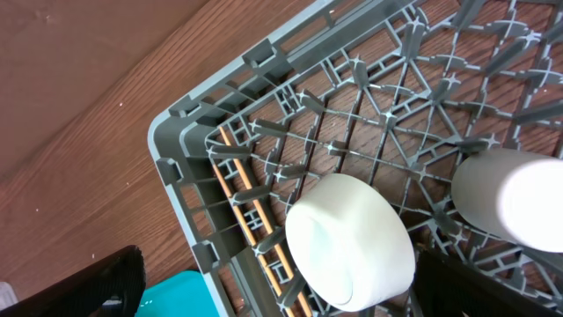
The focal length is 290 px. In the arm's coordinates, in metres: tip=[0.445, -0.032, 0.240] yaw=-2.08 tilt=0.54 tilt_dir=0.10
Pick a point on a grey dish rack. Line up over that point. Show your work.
Grey dish rack: pixel (436, 118)
Spot straight below the gripper: (335, 204)
Offset right in the picture ≈ 0.086 m
Offset up in the picture ≈ 0.077 m
Picture right, in the arm's axes = (cos(yaw), sin(yaw)) = (cos(-2.08), sin(-2.08)) = (-0.487, -0.873)
Picture up, in the arm's axes = (-sin(yaw), cos(yaw)) = (0.873, -0.487)
Move = offset right × picture right + offset up × picture up = 0.086 × (-0.487, -0.873) + 0.077 × (0.873, -0.487) = (0.025, -0.113) m
New position = tip + move = (0.445, -0.032) + (0.025, -0.113) = (0.470, -0.145) m
Distance to move = √(0.025² + (-0.113)²) = 0.116 m
Lined up to begin with (within 0.02 m)? 0.116 ≥ 0.02, so no
